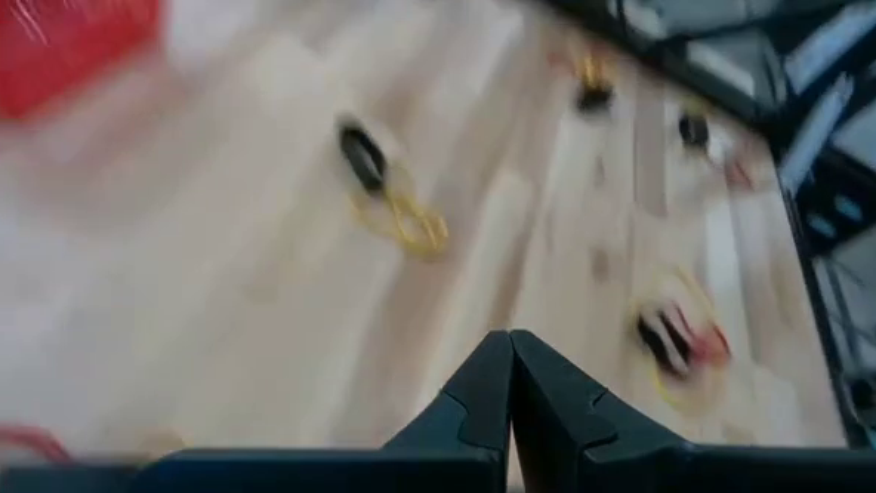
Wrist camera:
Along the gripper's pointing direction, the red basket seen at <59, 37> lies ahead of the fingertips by 19 cm.
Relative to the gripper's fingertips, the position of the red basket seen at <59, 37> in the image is higher.
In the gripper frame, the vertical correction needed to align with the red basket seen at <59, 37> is 9 cm up.
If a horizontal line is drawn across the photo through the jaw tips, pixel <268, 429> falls below it.
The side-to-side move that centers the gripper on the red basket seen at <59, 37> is 23 cm to the left.
